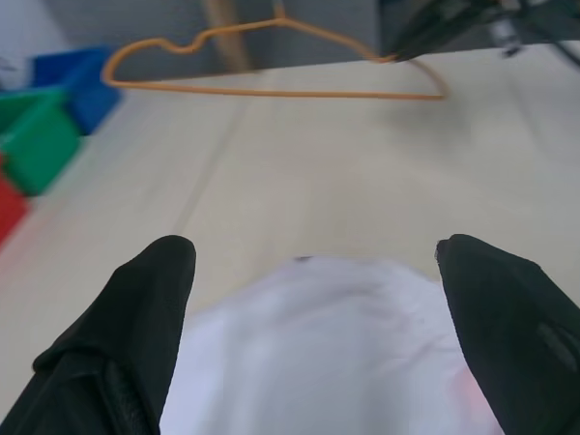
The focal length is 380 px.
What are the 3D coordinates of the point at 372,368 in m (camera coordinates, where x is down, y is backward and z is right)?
(0.085, -0.213, 0.046)

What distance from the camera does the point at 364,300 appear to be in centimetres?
24.3

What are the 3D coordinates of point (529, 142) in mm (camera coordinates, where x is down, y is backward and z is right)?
(-66, -334, 210)

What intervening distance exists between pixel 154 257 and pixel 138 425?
33 millimetres

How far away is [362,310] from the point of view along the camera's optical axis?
238 mm

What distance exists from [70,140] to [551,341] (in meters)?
0.568

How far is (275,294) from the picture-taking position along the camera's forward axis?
0.819 ft

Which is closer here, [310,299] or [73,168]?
[310,299]

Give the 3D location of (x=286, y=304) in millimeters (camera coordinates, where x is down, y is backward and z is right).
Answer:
(56, -244, -2)

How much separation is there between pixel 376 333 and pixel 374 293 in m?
0.028

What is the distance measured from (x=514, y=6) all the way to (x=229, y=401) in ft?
1.074

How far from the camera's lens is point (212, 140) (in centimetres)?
47.0

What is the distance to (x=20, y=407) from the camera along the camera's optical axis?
0.177 feet

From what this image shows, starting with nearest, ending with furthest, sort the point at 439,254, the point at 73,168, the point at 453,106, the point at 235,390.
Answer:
1. the point at 439,254
2. the point at 235,390
3. the point at 453,106
4. the point at 73,168

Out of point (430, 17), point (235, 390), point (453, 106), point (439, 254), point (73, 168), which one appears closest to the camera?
point (439, 254)

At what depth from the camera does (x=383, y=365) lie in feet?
0.697

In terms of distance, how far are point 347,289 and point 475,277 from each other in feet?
0.554

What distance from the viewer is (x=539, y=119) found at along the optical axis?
0.352m

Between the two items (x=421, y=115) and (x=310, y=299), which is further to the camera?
(x=421, y=115)

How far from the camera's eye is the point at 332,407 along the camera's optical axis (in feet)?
0.668

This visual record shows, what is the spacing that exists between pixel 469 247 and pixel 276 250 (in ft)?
0.791

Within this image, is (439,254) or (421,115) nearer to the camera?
(439,254)

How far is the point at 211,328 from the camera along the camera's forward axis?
0.244m
